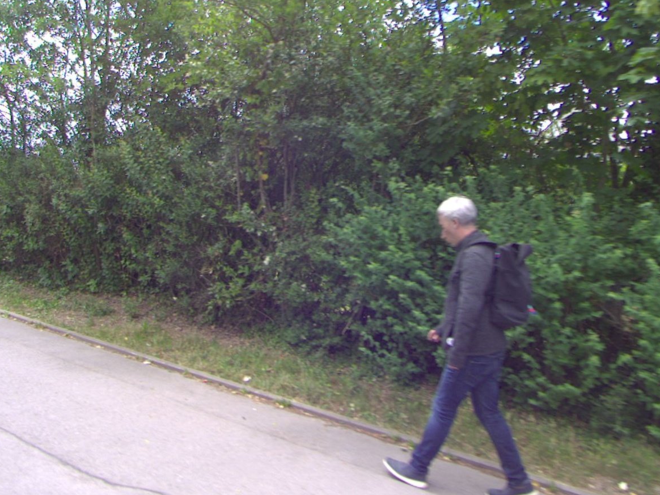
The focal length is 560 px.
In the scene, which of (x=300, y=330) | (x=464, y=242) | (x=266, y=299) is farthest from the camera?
(x=266, y=299)

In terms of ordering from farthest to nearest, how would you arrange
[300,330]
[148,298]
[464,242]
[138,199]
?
[148,298], [138,199], [300,330], [464,242]

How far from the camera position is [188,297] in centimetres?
689

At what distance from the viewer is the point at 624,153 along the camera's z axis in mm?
6164

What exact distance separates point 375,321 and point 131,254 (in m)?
3.81

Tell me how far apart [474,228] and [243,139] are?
351cm

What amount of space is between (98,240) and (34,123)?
2.45 meters

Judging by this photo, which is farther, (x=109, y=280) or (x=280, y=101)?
(x=109, y=280)

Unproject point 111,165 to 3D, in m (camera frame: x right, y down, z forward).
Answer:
(-3.11, -1.12, 7.76)

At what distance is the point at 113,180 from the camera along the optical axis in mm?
7798

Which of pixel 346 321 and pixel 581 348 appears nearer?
pixel 581 348

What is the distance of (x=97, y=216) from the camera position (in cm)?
771

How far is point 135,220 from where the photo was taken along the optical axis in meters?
7.73

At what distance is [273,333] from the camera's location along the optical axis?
653cm

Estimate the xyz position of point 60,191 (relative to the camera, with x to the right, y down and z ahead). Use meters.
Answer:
(-3.85, -0.76, 7.75)

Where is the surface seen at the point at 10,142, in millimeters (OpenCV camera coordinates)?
(-5126, -1625, 8647)

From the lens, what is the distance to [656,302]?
14.4 feet

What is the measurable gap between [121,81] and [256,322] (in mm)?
4322

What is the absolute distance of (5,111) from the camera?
8703mm

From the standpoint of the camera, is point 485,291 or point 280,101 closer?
point 485,291

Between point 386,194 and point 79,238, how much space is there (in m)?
4.83

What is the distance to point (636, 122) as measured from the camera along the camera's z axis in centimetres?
444

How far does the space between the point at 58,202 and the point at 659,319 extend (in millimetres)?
7308
